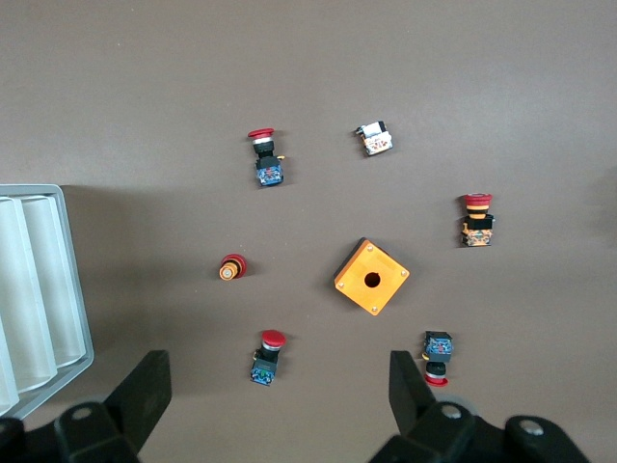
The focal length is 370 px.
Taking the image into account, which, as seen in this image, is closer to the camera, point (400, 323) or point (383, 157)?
point (383, 157)

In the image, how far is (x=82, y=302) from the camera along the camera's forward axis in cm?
58.2

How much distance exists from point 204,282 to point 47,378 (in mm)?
238

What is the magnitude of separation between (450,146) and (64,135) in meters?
0.570

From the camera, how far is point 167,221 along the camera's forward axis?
56.4 centimetres

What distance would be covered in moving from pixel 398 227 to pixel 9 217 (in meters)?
0.520

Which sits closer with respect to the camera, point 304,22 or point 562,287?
point 304,22

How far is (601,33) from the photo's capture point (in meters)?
0.521

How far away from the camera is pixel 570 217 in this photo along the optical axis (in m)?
0.558

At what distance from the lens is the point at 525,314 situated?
58.0cm

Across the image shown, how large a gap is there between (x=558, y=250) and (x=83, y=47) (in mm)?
763

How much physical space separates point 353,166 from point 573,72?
0.339 meters

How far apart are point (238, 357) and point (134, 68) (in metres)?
0.459

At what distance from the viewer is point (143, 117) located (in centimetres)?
54.3

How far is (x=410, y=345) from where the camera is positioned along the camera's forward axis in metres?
0.589

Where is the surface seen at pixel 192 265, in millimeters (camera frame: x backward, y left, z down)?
(-573, 183, 46)

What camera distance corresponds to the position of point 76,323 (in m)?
0.567

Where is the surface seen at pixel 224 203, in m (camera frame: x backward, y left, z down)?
(-0.559, 0.130, -0.049)

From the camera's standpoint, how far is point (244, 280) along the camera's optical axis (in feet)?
1.889

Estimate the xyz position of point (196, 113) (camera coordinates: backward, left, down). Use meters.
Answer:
(-0.541, 0.167, -0.178)
